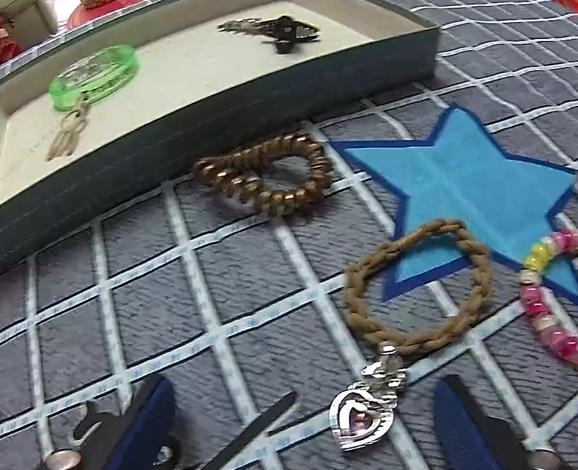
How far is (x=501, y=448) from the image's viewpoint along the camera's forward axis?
0.07m

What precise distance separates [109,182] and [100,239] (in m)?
0.03

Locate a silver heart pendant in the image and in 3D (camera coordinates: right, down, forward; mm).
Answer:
(364, 410), at (23, 53, 112)

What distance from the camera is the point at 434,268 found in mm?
144

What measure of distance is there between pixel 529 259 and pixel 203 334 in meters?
0.13

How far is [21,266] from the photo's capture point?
0.556 ft

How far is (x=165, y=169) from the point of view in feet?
0.61

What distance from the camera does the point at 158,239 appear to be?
16.8 cm

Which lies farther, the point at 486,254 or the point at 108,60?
the point at 108,60

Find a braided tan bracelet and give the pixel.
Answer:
(417, 293)

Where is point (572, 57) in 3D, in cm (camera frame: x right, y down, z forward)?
(24.0, -16.0, 25.7)

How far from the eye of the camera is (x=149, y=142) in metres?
0.17

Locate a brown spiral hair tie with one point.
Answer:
(263, 176)

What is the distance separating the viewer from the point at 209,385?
12.5 cm

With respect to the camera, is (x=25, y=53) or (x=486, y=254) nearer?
(x=486, y=254)

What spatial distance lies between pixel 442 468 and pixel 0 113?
0.38m

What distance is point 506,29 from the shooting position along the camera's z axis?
287 mm

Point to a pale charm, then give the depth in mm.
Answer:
[69,135], 226 mm

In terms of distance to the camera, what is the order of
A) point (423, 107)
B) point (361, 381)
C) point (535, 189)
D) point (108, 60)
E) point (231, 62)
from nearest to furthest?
point (361, 381), point (535, 189), point (423, 107), point (231, 62), point (108, 60)

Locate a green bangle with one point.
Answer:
(96, 77)

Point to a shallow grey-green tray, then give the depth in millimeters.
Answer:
(195, 114), 173 millimeters

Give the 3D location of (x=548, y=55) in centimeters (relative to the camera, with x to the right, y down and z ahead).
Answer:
(21.0, -15.4, 25.6)

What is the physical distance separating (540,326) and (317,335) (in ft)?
0.27
